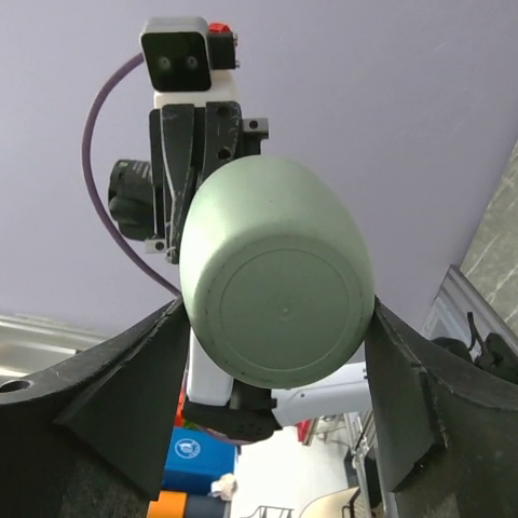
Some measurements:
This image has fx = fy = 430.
In the real world, how wide is the pale green round tumbler at x=276, y=277 (m)? Leave out the unit. 0.057
